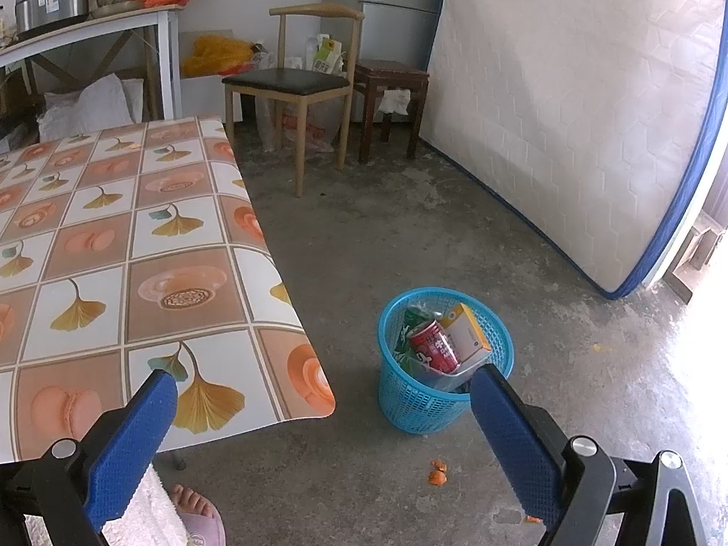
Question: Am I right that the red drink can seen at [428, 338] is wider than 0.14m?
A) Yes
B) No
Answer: B) No

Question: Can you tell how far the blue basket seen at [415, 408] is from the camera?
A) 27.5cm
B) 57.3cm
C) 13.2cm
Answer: B) 57.3cm

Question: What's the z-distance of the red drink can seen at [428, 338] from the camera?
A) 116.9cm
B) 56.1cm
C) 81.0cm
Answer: B) 56.1cm

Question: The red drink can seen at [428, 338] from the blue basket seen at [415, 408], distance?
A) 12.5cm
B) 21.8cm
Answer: A) 12.5cm

